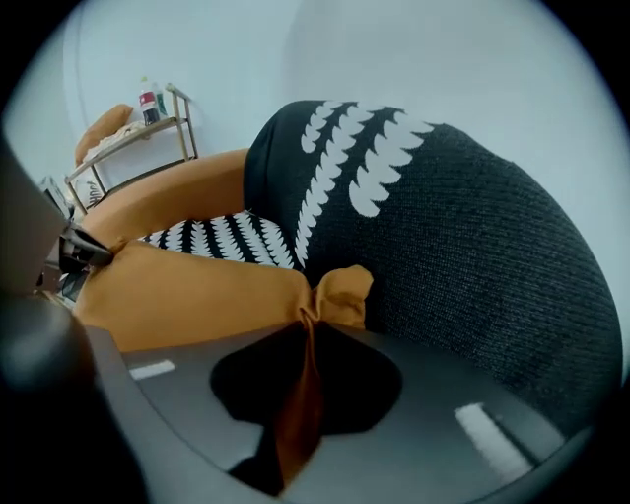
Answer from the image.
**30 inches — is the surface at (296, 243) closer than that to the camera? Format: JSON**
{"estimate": true}

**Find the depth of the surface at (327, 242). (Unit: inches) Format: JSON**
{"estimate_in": 7.8}

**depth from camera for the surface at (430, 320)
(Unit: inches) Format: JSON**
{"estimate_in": 4.2}

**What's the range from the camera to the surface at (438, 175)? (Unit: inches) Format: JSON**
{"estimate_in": 3.5}

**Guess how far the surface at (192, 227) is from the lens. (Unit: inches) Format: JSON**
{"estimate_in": 12.3}

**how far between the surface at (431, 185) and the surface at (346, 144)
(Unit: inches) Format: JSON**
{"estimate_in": 4.2}

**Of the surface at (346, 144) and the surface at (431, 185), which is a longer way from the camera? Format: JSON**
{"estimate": "surface at (346, 144)"}

